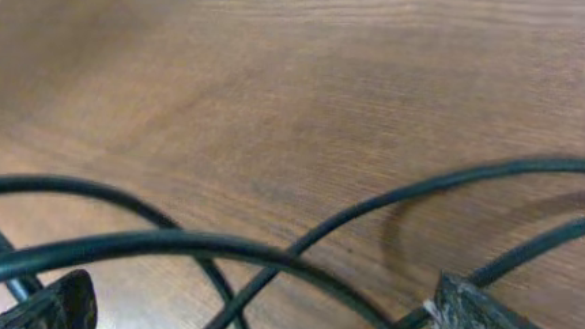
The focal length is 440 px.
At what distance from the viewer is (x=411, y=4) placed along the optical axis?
0.268 meters

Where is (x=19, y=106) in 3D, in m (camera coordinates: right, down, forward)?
(-0.304, -0.064, 0.469)

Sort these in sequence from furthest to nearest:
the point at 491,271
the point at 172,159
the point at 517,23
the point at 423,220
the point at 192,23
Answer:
the point at 192,23 → the point at 172,159 → the point at 517,23 → the point at 423,220 → the point at 491,271

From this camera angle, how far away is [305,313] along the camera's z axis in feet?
0.662

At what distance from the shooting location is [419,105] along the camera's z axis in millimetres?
229

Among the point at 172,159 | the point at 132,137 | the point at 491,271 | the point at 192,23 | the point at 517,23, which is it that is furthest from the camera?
the point at 192,23

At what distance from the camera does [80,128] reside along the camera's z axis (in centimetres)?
38.0

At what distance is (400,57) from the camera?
0.251 metres

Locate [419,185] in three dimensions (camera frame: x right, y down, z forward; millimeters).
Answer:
(57, 9, 205)

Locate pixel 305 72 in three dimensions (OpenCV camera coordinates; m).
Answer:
(0.008, -0.059, 0.282)

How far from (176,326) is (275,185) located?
0.296ft

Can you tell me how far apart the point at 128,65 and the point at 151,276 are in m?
0.225

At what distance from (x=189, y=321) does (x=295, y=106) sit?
0.135m

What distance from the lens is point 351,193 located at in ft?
0.726

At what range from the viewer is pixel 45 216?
0.336 metres

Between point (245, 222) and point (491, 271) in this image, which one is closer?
point (491, 271)

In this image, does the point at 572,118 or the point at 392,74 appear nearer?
the point at 572,118

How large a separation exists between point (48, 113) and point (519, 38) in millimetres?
413

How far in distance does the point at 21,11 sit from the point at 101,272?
0.586 metres

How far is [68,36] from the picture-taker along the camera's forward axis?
508 mm

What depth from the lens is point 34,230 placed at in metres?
0.334

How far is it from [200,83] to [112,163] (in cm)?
9.1
